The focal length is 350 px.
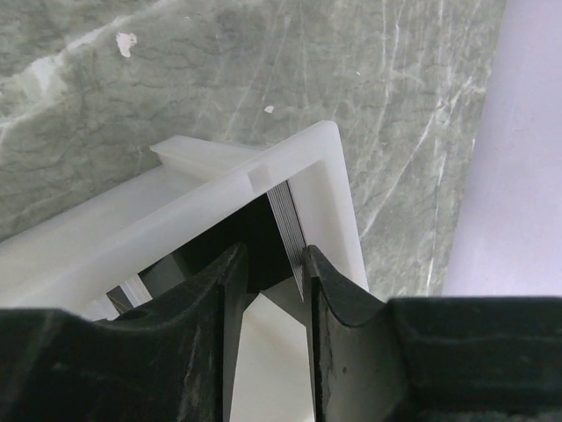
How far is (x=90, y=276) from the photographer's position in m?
0.089

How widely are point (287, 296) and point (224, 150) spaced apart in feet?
0.276

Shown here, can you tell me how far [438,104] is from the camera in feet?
0.974

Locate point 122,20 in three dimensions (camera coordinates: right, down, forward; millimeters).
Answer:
(-66, -75, 137)

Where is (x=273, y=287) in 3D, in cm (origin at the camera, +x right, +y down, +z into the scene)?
(-0.7, 4.1, 18.1)

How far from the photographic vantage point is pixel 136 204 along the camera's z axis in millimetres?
132

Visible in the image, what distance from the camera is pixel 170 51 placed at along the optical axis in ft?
0.496

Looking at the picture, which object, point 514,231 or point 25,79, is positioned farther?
point 514,231

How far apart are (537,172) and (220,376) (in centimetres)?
39.7

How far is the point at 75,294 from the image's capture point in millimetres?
89

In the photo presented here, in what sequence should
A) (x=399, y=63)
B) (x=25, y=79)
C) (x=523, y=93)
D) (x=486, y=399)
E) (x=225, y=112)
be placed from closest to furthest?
(x=486, y=399) < (x=25, y=79) < (x=225, y=112) < (x=399, y=63) < (x=523, y=93)

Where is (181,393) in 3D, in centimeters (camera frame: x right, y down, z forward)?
(-2.2, 3.8, 7.0)

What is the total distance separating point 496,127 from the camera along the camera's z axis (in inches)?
15.49

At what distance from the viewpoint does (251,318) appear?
0.190 metres

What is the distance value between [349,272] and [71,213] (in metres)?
0.119

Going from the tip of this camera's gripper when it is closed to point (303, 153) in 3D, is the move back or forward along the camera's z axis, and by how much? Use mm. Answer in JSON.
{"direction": "back", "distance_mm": 33}

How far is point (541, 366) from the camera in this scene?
30 millimetres

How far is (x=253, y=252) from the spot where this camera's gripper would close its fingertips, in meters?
0.019

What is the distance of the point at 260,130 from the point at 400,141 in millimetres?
136

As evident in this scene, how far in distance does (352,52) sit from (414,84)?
7.6 cm

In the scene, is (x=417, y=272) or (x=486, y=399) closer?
(x=486, y=399)

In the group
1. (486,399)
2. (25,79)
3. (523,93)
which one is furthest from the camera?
(523,93)

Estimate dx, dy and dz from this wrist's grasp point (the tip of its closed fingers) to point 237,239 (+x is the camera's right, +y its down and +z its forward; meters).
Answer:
(-0.020, -0.003, 0.007)

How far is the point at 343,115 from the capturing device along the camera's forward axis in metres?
0.228

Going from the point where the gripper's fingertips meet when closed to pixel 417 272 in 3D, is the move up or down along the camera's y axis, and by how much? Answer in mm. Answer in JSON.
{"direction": "down", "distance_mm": 48}

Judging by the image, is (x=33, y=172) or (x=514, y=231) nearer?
(x=33, y=172)

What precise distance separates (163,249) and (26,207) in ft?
0.244
